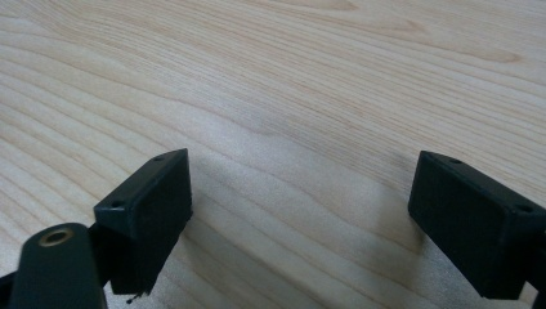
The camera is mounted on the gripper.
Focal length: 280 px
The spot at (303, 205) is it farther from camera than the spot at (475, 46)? Nope.
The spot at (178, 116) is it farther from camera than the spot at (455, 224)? Yep.
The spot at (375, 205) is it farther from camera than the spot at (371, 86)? Nope.
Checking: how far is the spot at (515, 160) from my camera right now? Around 10.9 centimetres.
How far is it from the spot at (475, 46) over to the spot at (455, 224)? Around 11.3 centimetres.
